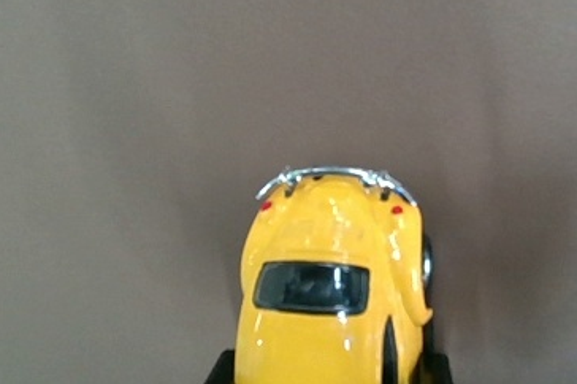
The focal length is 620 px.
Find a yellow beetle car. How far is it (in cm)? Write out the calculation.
Pixel: (336, 264)
Edge pixels: (237, 353), (419, 357)
Size in pixels = √((419 - 237)² + (357 - 353)²) = 182 px
Physical size ≈ 4.2 cm
Depth = focal length × physical size / size in pixels = 620 × 4.2 / 182 = 14.3 cm
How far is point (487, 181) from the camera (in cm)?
15.0
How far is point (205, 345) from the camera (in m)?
0.179
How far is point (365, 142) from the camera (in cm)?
15.6
